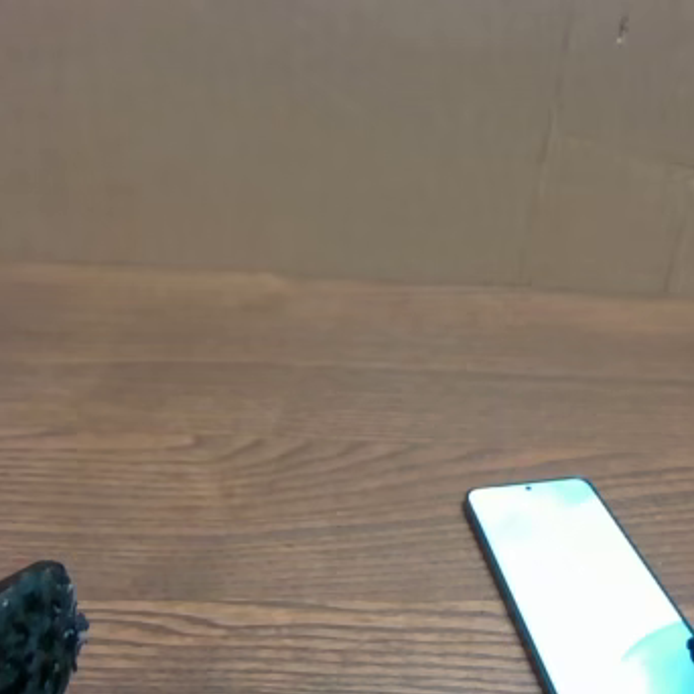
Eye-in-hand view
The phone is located 234 millimeters from the end effector's fingertips.
